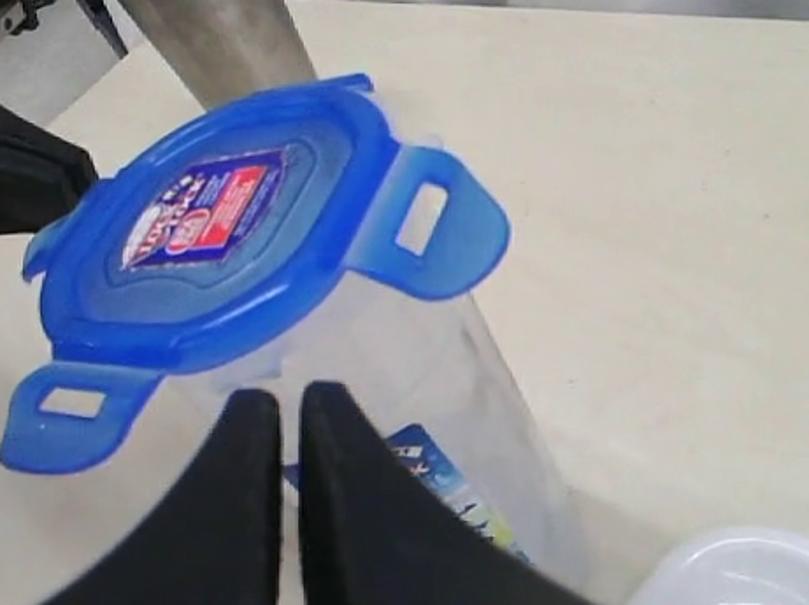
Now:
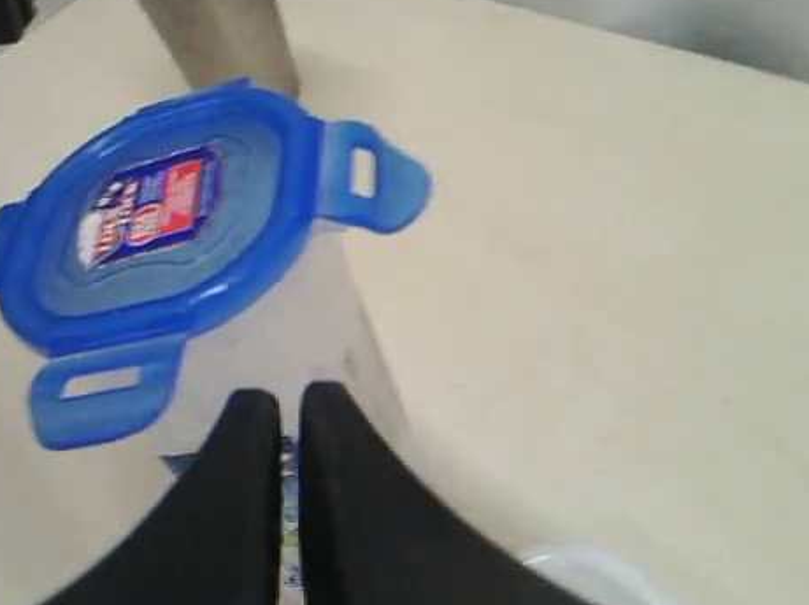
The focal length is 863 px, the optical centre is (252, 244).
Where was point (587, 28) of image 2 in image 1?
[617, 17]
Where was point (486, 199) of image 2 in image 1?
[547, 193]
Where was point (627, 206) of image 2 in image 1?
[699, 176]
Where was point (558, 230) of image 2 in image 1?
[631, 211]
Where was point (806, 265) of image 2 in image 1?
out of view
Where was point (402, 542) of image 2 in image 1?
on the gripper
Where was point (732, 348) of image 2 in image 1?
out of view
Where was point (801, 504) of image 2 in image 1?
out of view
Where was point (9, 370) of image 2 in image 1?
hidden
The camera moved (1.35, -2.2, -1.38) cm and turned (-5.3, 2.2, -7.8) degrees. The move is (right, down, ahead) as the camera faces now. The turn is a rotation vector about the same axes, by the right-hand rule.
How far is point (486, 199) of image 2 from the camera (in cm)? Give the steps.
Same point in image 1: (547, 193)
Lens distortion: small
With the camera's turn undone = (547, 193) rotated by (5.3, -2.2, 7.8) degrees = (522, 152)
Parallax in y = 152 - 199 = -47 px
Pixels from centre = 152 - 244 = -92 px
Depth = (focal length * move down - pixels from centre * move ahead) / parallax = (863 * (-2.2) - (-92) * (-1.38)) / (-47) = (-1898.6 - 126.96) / (-47) = -2025.56 / (-47) = 43.1 cm
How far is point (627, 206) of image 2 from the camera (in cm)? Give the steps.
Same point in image 1: (699, 176)
Lens distortion: small
With the camera's turn undone = (699, 176) rotated by (5.3, -2.2, 7.8) degrees = (672, 156)
Parallax in y = 156 - 206 = -50 px
Pixels from centre = 156 - 244 = -88 px
Depth = (focal length * move down - pixels from centre * move ahead) / parallax = (863 * (-2.2) - (-88) * (-1.38)) / (-50) = (-1898.6 - 121.44) / (-50) = -2020.04 / (-50) = 40.4 cm
